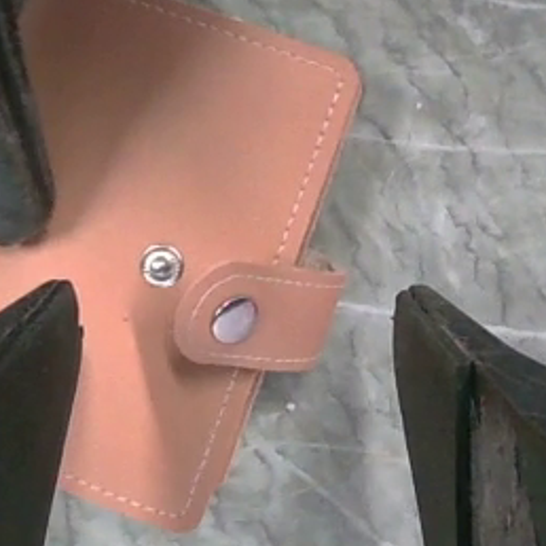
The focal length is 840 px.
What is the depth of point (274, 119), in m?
0.17
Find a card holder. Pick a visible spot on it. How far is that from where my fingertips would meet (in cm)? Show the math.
Where the fingertips would meet: pixel (250, 291), depth ≈ 14.9 cm
Card holder: pixel (193, 123), depth ≈ 16.7 cm
Forward = object depth - fingertip depth = 16.7 - 14.9 = 1.8 cm
Right of the fingertips ≈ -1.2 cm
Down from the fingertips ≈ -3.2 cm
Total distance = √(forward² + right² + down²) = √(1.8² + (-1.2)² + (-3.2)²) = 3.9 cm
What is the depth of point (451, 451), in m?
0.09
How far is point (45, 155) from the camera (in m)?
0.16
